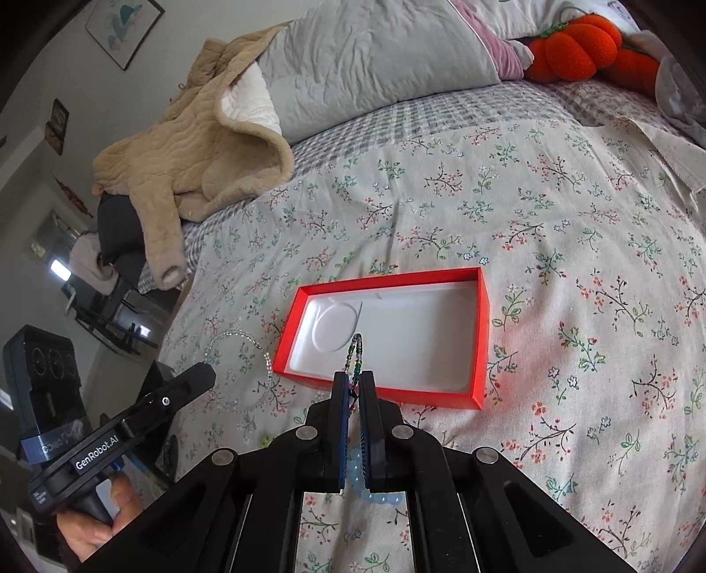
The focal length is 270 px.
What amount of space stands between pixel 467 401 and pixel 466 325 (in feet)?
0.17

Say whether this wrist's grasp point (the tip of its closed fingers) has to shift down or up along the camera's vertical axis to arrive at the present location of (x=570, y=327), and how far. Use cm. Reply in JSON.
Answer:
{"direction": "up", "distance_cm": 2.3}

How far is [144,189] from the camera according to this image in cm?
71.9

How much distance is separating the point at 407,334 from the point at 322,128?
655 millimetres

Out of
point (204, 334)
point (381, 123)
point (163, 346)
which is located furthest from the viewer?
point (163, 346)

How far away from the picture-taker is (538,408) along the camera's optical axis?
6.18 inches

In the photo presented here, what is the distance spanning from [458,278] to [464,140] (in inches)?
10.40

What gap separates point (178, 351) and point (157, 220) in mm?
578

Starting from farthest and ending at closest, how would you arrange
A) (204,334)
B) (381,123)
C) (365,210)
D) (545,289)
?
(381,123) → (204,334) → (365,210) → (545,289)

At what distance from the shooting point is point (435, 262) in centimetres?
26.7

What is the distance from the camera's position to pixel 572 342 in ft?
0.53

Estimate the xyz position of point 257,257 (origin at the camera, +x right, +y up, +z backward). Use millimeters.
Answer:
(-183, 100, -485)

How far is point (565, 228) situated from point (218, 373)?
1.572ft

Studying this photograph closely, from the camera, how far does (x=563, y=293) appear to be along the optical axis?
184 mm

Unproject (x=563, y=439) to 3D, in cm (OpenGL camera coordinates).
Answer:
(15.2, -9.3, -13.7)

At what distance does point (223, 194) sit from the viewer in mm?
625

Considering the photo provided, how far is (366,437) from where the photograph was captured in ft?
0.26

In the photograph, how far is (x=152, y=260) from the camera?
709 millimetres

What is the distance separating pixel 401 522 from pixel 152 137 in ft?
4.43

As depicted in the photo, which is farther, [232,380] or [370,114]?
[370,114]

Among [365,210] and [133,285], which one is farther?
[133,285]

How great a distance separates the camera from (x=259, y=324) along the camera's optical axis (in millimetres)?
363

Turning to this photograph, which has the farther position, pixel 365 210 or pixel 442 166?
pixel 365 210

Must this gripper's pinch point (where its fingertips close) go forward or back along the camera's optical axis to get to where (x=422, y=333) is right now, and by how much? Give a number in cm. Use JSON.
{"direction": "forward", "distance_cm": 7.1}

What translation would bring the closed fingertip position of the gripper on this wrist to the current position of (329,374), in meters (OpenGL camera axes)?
(-0.022, -0.018, -0.100)

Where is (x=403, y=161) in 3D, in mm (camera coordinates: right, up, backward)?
(74, 222, -357)

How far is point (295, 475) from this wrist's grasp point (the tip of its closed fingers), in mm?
70
